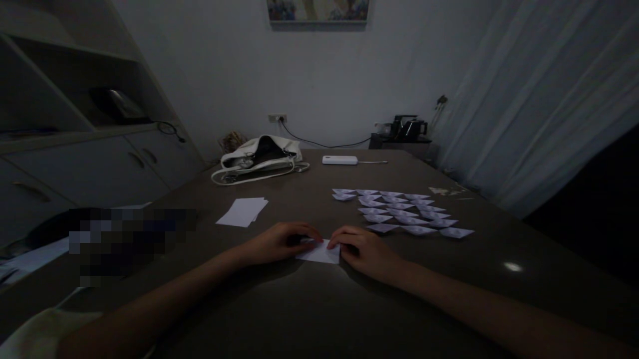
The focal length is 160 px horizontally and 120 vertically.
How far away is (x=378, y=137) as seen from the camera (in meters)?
1.25

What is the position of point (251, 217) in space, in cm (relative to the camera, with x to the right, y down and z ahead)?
(-16.4, 10.9, 36.4)

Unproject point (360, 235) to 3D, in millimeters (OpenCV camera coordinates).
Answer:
(58, 111, 243)

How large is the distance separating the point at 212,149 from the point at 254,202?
43.80 inches

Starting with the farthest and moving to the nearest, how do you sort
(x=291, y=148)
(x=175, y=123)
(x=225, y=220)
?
(x=175, y=123)
(x=291, y=148)
(x=225, y=220)

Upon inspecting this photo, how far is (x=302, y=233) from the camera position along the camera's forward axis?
0.27 metres

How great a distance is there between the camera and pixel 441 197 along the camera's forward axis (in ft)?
1.49

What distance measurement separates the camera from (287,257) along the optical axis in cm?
24.7

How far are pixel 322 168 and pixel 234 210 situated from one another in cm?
38.9

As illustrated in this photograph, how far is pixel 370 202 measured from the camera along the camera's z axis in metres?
0.40

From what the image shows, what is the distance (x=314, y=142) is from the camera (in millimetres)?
1463

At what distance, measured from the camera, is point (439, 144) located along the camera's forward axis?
136.3 cm

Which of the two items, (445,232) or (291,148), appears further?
(291,148)

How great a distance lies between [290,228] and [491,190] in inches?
49.47

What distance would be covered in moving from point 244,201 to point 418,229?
40.9 cm

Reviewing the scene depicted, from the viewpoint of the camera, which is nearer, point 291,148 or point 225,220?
point 225,220

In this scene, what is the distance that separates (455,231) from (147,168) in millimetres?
1438

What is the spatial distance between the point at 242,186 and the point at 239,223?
1.237 feet

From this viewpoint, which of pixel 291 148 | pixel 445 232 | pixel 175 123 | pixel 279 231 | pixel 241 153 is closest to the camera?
pixel 279 231

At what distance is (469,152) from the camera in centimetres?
112.3

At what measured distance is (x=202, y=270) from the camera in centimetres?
21.0

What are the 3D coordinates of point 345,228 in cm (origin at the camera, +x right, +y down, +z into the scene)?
(4.0, 11.1, 28.0)
